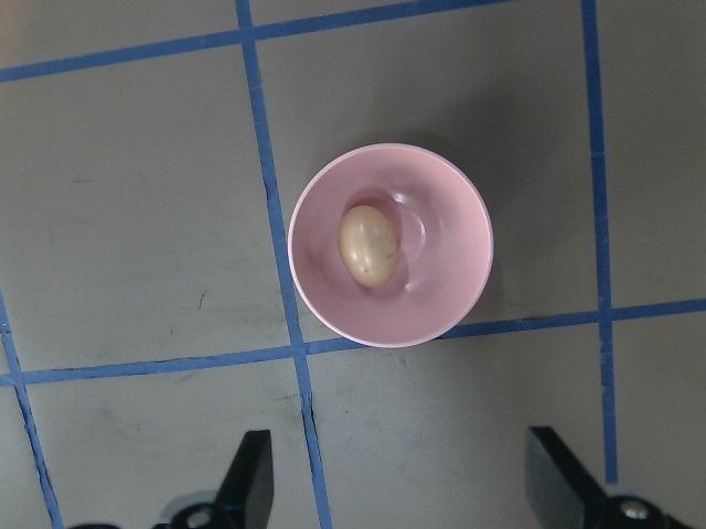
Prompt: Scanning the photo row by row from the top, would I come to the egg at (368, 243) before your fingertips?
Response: Yep

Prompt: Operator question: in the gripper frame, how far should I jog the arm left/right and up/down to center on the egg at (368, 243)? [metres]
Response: Left 0.004 metres and up 0.053 metres

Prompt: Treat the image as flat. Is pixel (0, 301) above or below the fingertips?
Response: Above

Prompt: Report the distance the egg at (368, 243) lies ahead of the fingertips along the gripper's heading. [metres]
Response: Approx. 0.197 metres

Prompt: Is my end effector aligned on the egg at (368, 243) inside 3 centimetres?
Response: Nope

